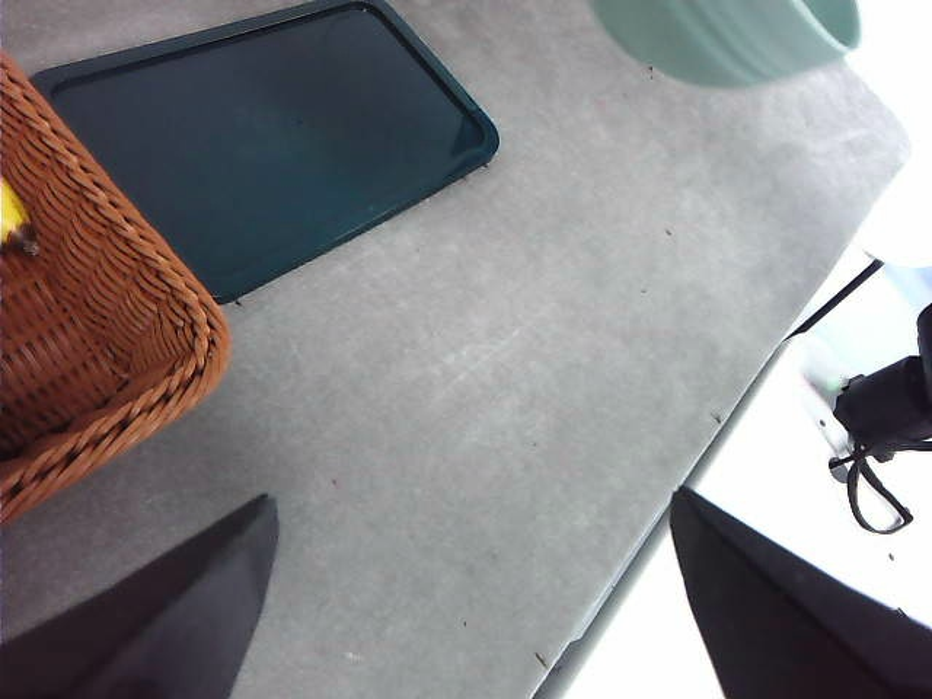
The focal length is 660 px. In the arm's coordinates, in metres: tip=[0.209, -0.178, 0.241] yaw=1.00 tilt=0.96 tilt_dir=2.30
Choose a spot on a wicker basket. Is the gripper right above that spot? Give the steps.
Wicker basket: pixel (114, 338)
Spot straight below the gripper: (304, 658)
Offset right in the picture ~ -0.110 m
Offset up in the picture ~ 0.128 m
Picture right, in the arm's axes = (cos(yaw), sin(yaw)) = (cos(1.00), sin(1.00)) = (0.540, 0.841)
Picture up, in the arm's axes = (-sin(yaw), cos(yaw)) = (-0.841, 0.540)
Move = offset right * picture right + offset up * picture up = -0.110 * (0.540, 0.841) + 0.128 * (-0.841, 0.540) = (-0.167, -0.023) m
Goal = tip + move = (0.209, -0.178) + (-0.167, -0.023) = (0.042, -0.201) m
Distance to move = sqrt((-0.167)**2 + (-0.023)**2) = 0.169 m
Lined up (within 0.02 m)? 0.169 >= 0.02, so no
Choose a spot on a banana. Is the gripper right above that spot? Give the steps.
Banana: pixel (18, 233)
Spot straight below the gripper: (304, 658)
Offset right in the picture ~ -0.152 m
Offset up in the picture ~ 0.153 m
Picture right, in the arm's axes = (cos(yaw), sin(yaw)) = (cos(1.00), sin(1.00)) = (0.540, 0.841)
Picture up, in the arm's axes = (-sin(yaw), cos(yaw)) = (-0.841, 0.540)
Move = offset right * picture right + offset up * picture up = -0.152 * (0.540, 0.841) + 0.153 * (-0.841, 0.540) = (-0.211, -0.045) m
Goal = tip + move = (0.209, -0.178) + (-0.211, -0.045) = (-0.002, -0.223) m
Distance to move = sqrt((-0.211)**2 + (-0.045)**2) = 0.216 m
Lined up (within 0.02 m)? 0.216 >= 0.02, so no
